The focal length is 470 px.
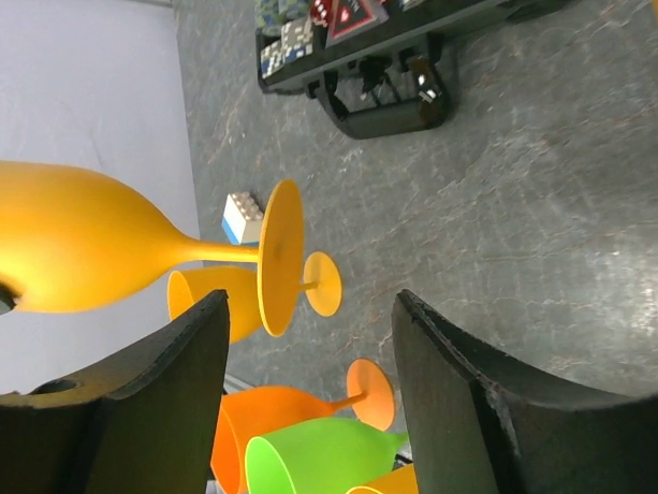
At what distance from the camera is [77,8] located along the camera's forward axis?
82.1cm

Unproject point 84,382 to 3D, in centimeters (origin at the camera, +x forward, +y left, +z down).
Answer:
(7.5, 4.1, 2.3)

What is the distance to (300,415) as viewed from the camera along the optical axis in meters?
0.40

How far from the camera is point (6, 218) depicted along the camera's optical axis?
0.21 meters

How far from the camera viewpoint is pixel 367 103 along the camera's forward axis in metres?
0.42

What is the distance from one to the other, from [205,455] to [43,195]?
16.4 cm

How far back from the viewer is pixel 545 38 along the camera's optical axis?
0.973 feet

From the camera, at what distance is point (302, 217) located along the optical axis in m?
0.22

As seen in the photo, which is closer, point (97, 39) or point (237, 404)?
point (237, 404)

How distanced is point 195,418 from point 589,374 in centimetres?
27.8

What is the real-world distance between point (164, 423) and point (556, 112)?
300 mm

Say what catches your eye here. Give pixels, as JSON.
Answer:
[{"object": "glass", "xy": [57, 240]}]

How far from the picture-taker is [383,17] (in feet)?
1.12

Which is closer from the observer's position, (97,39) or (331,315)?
(331,315)

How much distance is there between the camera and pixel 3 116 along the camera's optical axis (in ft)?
2.47

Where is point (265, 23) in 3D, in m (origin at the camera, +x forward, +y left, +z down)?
(0.453, 0.063, -0.220)

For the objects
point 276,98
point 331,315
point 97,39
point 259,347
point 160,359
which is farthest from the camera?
point 97,39

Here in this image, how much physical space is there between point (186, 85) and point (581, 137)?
71.6cm
